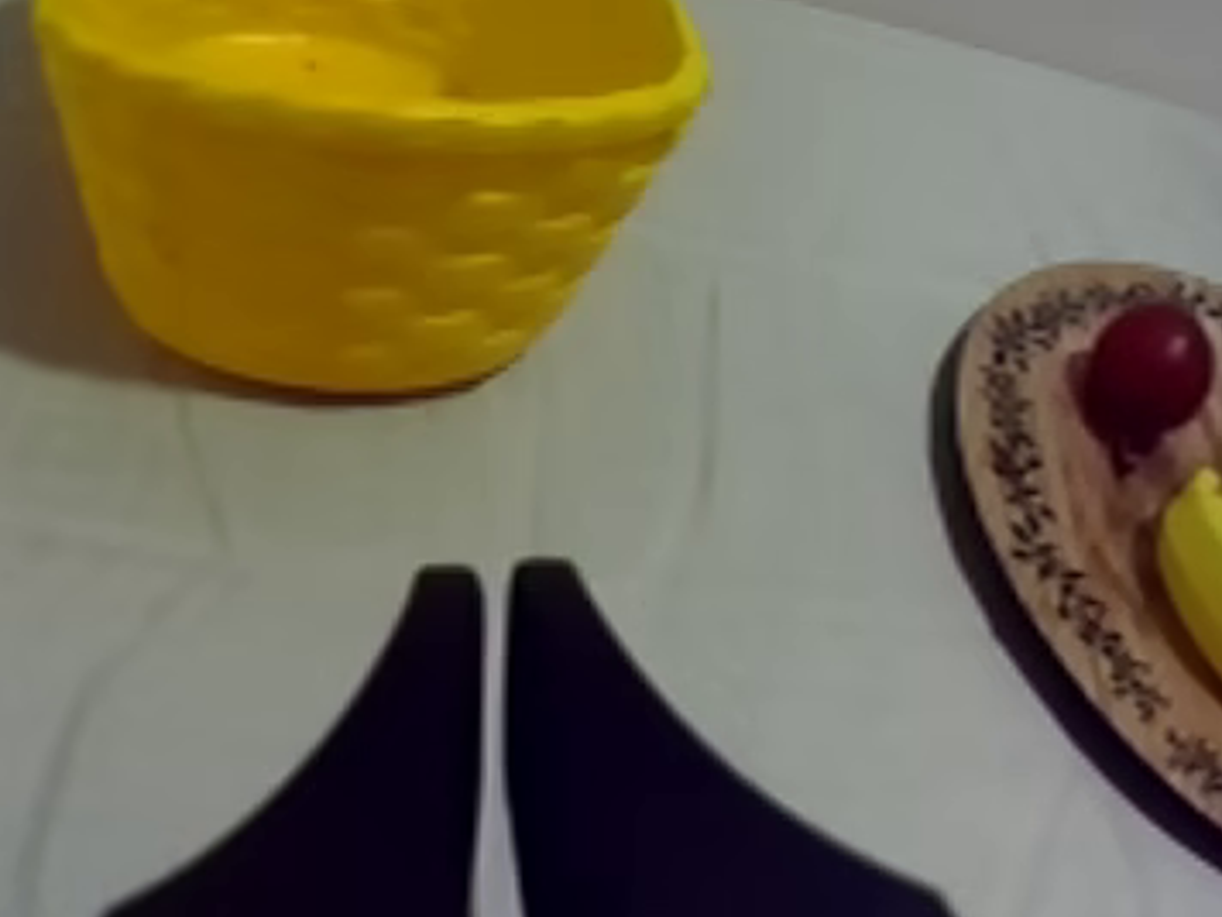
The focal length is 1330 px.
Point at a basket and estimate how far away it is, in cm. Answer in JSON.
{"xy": [372, 53], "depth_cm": 54.4}
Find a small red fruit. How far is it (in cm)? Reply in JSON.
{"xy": [1148, 376], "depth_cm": 45.0}
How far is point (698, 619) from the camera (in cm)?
36.9
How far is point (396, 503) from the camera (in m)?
0.379
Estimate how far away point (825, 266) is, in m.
0.523
